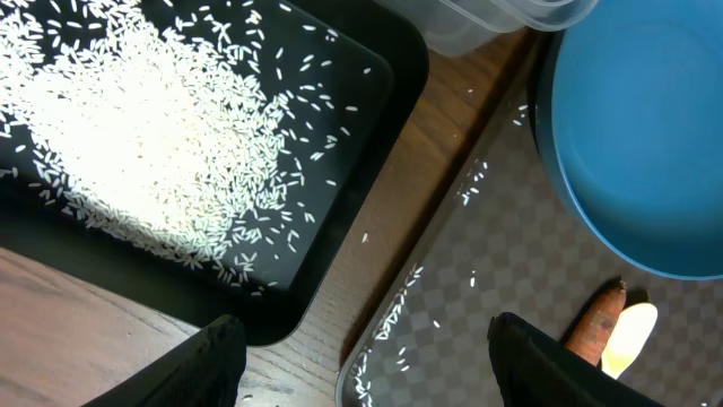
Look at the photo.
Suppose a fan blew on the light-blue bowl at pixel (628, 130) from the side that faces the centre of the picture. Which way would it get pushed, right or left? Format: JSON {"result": "right"}
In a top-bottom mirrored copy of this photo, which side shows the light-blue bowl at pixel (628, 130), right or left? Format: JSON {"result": "right"}
